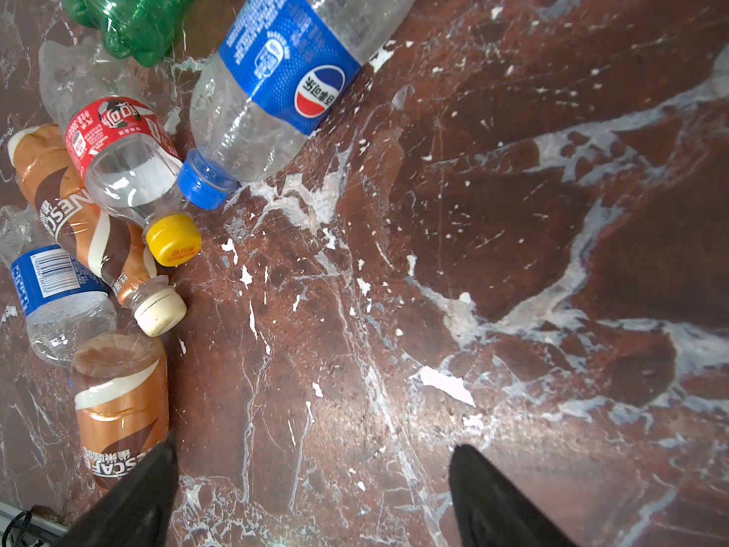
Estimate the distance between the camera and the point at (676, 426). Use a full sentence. The camera sees the point at (676, 426) at a depth of 15.0 centimeters.
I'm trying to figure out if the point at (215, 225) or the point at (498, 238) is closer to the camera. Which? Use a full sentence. Looking at the point at (215, 225) and the point at (498, 238), the camera sits closer to the point at (498, 238).
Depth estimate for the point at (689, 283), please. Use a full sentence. The estimated depth of the point at (689, 283) from the camera is 14.5 centimeters.
